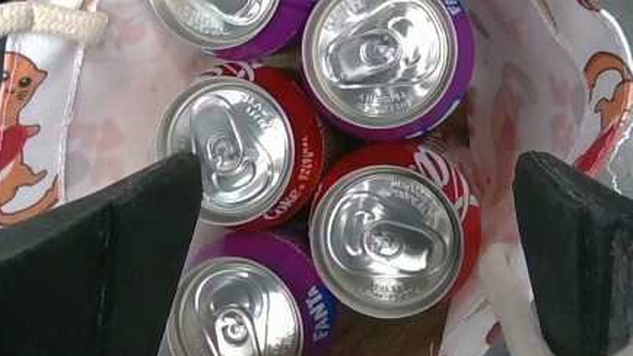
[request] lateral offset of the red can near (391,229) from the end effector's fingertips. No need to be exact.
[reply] Right 1 cm.
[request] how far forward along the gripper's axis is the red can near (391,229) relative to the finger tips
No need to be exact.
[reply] 1 cm.
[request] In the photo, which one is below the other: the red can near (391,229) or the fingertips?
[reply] The red can near (391,229).
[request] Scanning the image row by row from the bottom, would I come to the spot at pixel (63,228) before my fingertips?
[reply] Yes.
